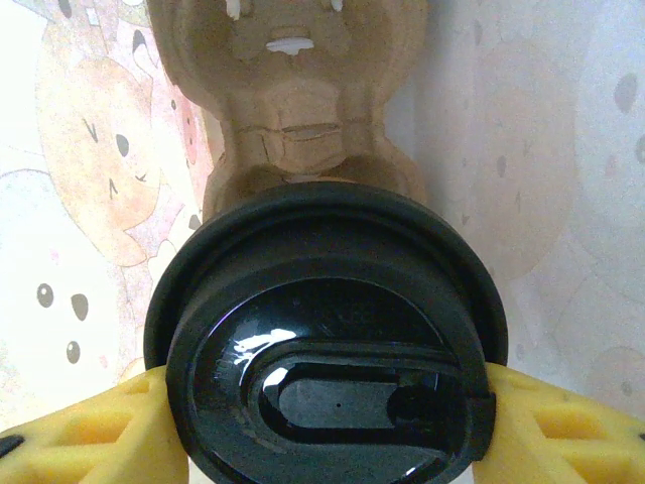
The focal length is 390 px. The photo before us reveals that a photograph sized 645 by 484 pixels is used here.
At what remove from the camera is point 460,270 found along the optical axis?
89 millimetres

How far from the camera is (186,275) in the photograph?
0.087 meters

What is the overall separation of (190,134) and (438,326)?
133mm

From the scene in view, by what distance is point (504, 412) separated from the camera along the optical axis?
73 millimetres

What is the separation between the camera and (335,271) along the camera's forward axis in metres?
0.073

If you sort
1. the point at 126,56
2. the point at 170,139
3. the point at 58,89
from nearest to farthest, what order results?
the point at 58,89 < the point at 126,56 < the point at 170,139

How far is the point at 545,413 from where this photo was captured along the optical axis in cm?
7.0

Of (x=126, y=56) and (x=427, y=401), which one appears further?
(x=126, y=56)

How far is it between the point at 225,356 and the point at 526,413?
0.057 meters

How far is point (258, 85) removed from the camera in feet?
0.516

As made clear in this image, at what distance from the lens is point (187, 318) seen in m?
0.076

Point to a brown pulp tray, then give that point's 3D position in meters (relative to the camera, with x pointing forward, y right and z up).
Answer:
(302, 121), at (0.160, -0.009, 0.049)

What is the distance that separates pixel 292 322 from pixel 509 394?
45 millimetres

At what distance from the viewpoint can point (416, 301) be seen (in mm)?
75

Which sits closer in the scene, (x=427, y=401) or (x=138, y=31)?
(x=427, y=401)

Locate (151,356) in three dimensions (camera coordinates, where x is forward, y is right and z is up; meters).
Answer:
(0.093, -0.041, -0.027)

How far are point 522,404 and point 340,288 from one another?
0.130ft

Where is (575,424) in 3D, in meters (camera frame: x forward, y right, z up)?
(0.071, 0.046, -0.033)

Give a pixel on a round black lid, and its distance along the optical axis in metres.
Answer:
(328,352), 0.077 metres
